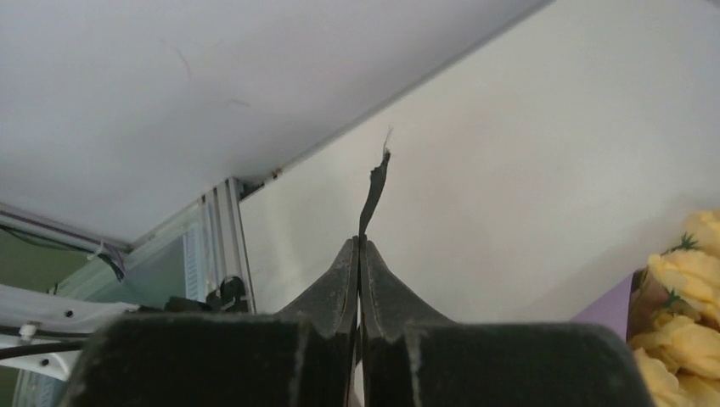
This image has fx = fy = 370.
Can you tell how far the surface at (x=70, y=355) is from the camera? Reply in plain English.
Somewhere near 10.5 inches.
Tell me the distance from the viewpoint to the surface at (x=32, y=374). Reply in plain English.
28.1 inches or so.
I'm trying to figure out if the surface at (x=695, y=308) or the surface at (x=267, y=242) is closer to the camera. Which? Reply in plain English.
The surface at (x=695, y=308) is closest.
Guess how far the surface at (x=613, y=139) is from the lens. Reply in plain English.
16.5 inches from the camera.
